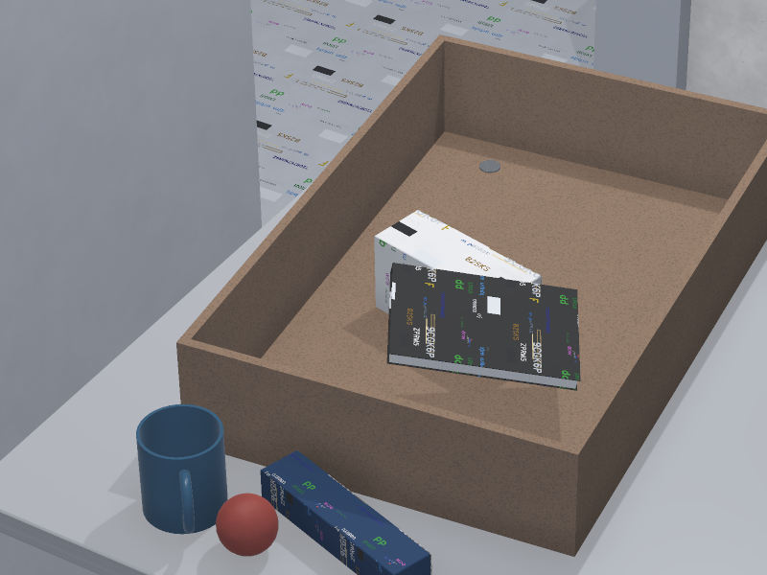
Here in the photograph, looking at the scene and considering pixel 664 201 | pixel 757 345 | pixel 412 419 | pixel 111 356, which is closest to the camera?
pixel 412 419

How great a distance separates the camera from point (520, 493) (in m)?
2.482

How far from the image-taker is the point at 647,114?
9.607ft

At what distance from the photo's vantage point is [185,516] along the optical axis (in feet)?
8.105

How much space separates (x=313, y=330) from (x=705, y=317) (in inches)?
15.32

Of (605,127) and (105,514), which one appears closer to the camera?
(105,514)

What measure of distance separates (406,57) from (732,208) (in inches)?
70.84

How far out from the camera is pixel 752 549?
2.501 metres

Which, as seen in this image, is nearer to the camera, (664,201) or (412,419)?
(412,419)

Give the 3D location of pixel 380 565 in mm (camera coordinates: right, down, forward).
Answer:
(-3, 246, 2441)

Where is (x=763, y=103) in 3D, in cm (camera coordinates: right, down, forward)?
(58.0, -28.2, 422.4)

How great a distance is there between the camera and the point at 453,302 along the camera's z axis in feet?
8.605

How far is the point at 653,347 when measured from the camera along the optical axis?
2.572 meters

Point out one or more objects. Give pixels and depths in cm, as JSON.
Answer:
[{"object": "book", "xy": [483, 327], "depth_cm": 260.6}, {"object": "ball", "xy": [246, 524], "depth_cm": 246.8}]

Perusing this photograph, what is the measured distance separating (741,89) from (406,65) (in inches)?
22.02

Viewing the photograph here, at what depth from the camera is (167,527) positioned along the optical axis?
8.295 feet

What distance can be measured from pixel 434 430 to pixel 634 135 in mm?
593

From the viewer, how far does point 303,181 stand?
13.746ft
